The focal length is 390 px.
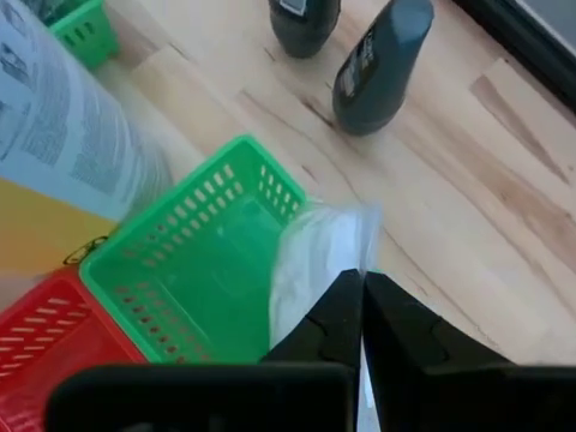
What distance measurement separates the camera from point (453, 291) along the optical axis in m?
0.256

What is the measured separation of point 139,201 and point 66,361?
11.5 centimetres

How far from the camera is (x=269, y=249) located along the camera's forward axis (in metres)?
0.260

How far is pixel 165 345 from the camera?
210 mm

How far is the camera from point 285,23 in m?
0.247

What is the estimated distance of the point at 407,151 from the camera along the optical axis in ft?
0.898

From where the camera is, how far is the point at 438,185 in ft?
0.882

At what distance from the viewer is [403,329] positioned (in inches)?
2.68

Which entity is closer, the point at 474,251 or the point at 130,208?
the point at 130,208

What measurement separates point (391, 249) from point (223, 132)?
142 millimetres

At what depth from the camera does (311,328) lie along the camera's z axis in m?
0.070

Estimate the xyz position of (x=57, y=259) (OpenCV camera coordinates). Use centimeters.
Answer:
(-10.7, 2.1, 19.1)

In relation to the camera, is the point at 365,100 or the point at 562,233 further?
the point at 562,233

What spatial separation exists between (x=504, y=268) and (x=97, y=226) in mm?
253

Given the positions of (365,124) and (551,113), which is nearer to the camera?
(365,124)

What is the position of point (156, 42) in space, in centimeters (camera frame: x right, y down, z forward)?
(-9.4, -12.6, 29.0)

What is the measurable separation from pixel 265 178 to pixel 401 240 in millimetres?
103

